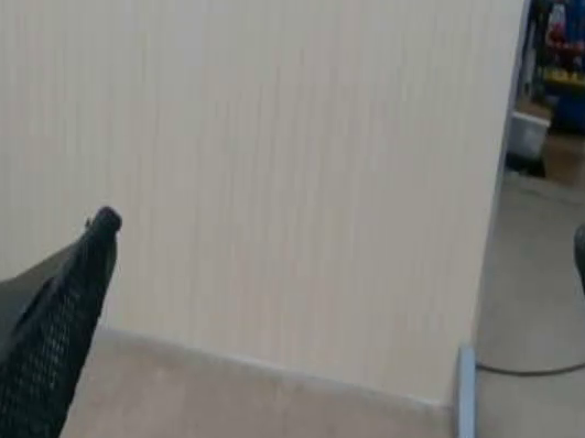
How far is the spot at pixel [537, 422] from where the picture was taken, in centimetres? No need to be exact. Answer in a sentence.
The spot at pixel [537, 422] sits 105 cm from the camera.
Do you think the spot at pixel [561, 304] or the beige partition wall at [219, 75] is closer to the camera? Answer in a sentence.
Comparing the spot at pixel [561, 304] and the beige partition wall at [219, 75], the smaller distance from the camera belongs to the beige partition wall at [219, 75].
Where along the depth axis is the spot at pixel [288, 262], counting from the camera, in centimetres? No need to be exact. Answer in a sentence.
Relative to the camera, the spot at pixel [288, 262] sits at a depth of 105 cm.
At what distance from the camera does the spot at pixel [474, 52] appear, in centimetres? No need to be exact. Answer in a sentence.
The distance from the camera to the spot at pixel [474, 52] is 94 cm.
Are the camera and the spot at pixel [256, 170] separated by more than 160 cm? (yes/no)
No
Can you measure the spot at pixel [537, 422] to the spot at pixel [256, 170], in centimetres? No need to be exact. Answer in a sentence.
The estimated distance from the spot at pixel [256, 170] to the spot at pixel [537, 422] is 67 cm.
